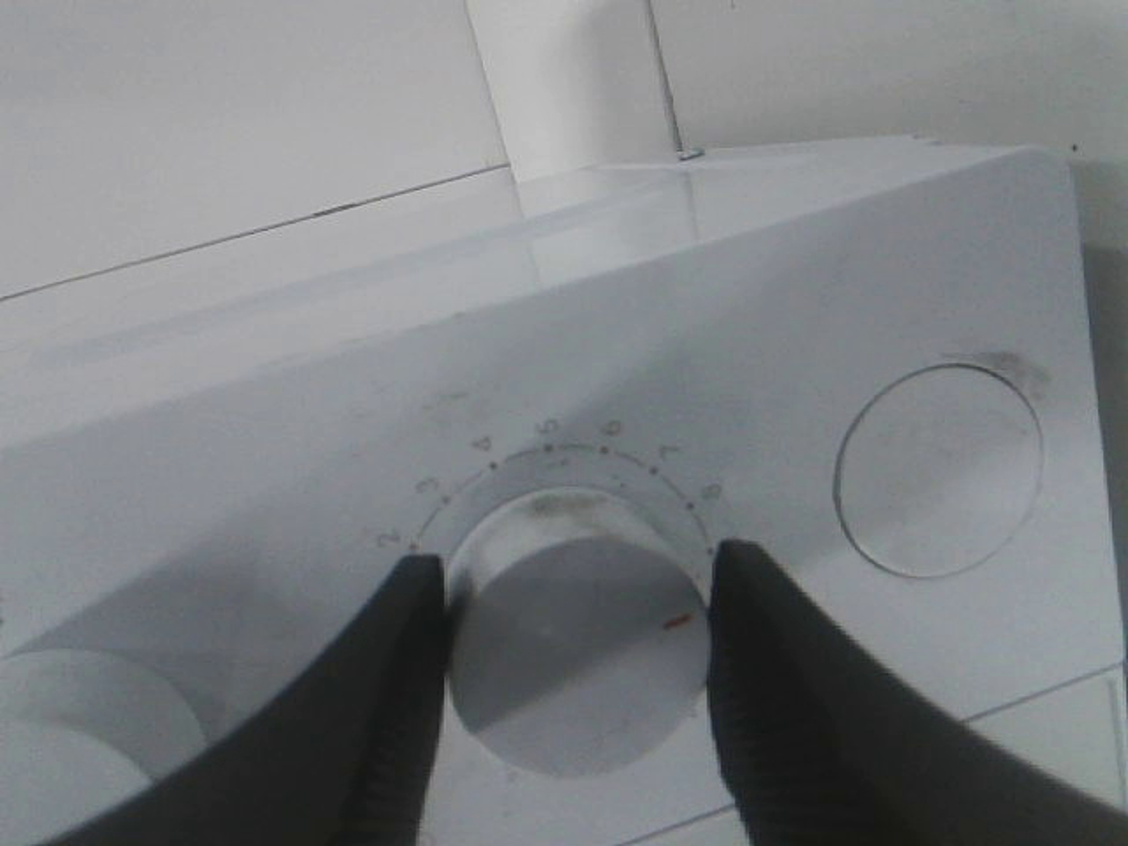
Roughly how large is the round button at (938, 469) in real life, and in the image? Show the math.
True size ≈ 3.5 cm
Endpoints: (938, 367), (938, 575)
Size in the image = 575 - 367 = 208 px
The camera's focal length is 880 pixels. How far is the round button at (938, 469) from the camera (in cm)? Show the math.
Depth = focal length × true size / size in the image = 880 × 3.5 / 208 = 14.8 cm
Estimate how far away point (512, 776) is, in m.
0.141
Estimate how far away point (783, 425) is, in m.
0.134
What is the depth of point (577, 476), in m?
0.130
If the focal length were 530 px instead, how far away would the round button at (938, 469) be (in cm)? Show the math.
Depth = focal length × true size / size in the image = 530 × 3.5 / 208 = 8.9 cm
